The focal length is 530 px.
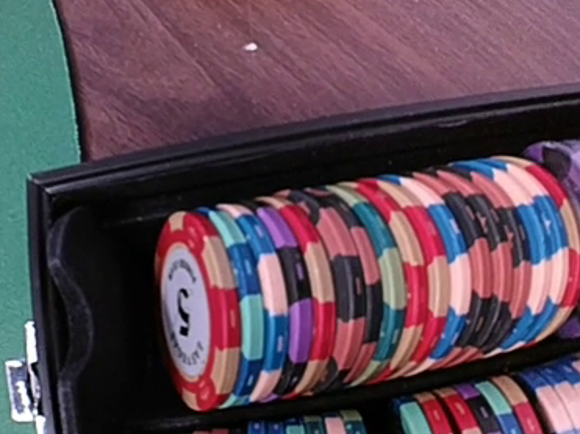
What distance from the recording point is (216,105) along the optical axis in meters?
0.141

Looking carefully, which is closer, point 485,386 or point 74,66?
point 485,386

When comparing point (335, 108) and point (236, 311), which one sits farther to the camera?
point (335, 108)

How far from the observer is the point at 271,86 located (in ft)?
0.464

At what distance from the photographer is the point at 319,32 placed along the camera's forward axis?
14.6 centimetres

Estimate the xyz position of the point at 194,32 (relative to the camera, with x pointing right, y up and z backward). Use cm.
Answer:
(-2.7, 5.4, -14.7)

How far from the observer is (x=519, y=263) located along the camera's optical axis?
0.285ft

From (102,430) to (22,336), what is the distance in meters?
0.049

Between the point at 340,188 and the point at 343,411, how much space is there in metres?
0.042

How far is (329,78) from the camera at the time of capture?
0.141 meters

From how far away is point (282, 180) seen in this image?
0.110 meters

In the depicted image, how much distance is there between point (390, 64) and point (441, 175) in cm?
5.6

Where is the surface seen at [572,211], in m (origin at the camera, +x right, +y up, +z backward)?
(0.052, 0.001, -0.088)

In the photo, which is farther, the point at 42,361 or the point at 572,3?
the point at 572,3

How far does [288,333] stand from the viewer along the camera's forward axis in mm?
87

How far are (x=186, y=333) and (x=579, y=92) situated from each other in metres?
0.097

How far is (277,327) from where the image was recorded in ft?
0.283

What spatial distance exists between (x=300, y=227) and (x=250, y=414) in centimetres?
3.9

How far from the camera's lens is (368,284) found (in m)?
0.087

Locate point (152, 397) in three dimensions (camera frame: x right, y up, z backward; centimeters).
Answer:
(-2.9, -3.8, -10.5)
